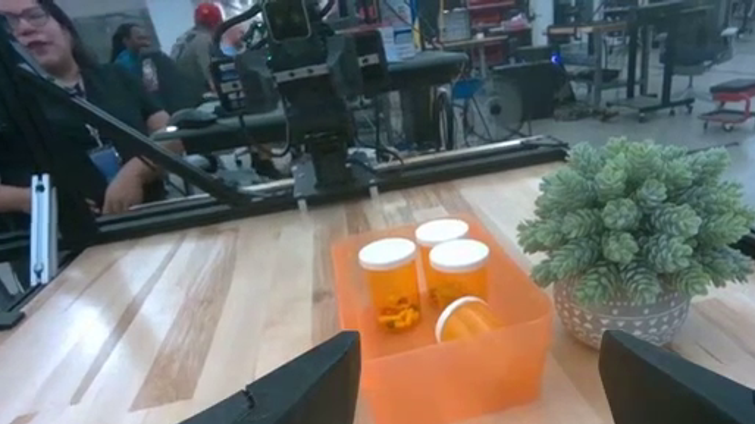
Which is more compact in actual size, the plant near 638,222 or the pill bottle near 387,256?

The pill bottle

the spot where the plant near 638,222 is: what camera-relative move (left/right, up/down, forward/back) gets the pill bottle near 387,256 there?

16.1 centimetres right, 1.9 centimetres up and 8.2 centimetres back

